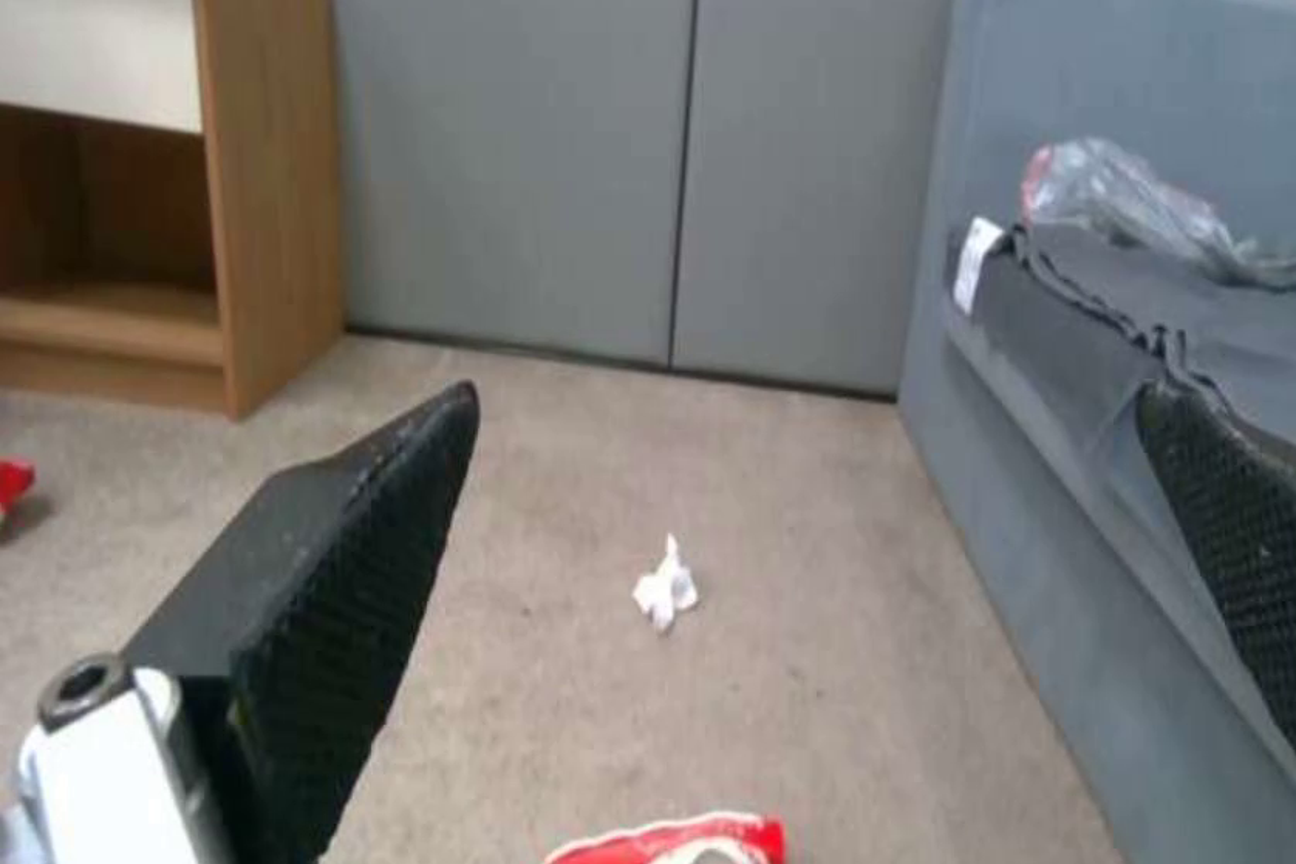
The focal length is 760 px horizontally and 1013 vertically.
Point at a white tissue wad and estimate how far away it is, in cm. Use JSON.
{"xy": [665, 586], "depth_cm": 82.1}
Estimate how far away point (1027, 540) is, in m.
0.807
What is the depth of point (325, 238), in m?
1.208
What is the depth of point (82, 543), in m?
0.715
